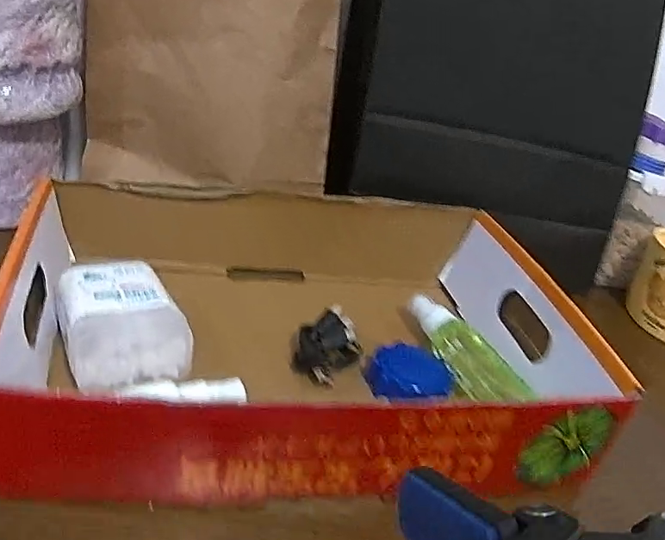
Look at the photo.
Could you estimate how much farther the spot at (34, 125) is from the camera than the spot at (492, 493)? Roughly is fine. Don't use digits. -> Fourteen centimetres.
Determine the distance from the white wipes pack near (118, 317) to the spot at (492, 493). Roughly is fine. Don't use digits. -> Twenty-two centimetres.
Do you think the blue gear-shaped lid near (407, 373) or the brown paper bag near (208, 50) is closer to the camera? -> The blue gear-shaped lid.
